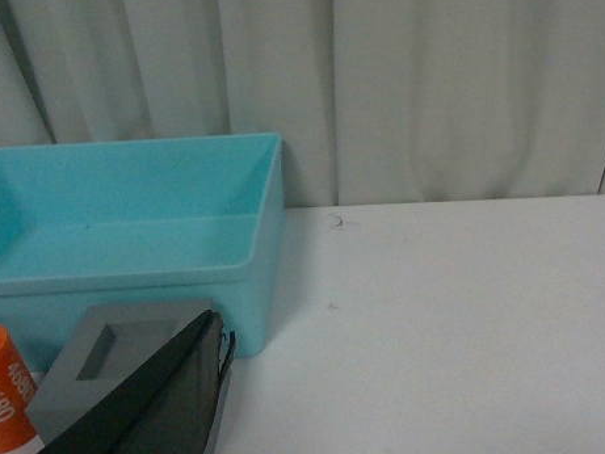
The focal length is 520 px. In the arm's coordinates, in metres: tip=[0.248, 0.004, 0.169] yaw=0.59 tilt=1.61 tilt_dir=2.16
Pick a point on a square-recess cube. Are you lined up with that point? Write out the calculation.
Square-recess cube: at (114, 364)
Spot straight below the gripper: below the picture
Offset right in the picture ≈ -0.184 m
Offset up in the picture ≈ 0.178 m
Picture right, in the arm's axes = (cos(yaw), sin(yaw)) = (cos(0.59), sin(0.59)) = (0.831, 0.556)
Picture up, in the arm's axes = (-sin(yaw), cos(yaw)) = (-0.556, 0.831)
Move = offset right × picture right + offset up × picture up = -0.184 × (0.831, 0.556) + 0.178 × (-0.556, 0.831) = (-0.252, 0.046) m
Target = tip + move = (0.248, 0.004) + (-0.252, 0.046) = (-0.004, 0.050) m
Length of the move = √((-0.252)² + 0.046²) = 0.256 m
Lined up (within 0.02 m)? 0.256 ≥ 0.02, so no
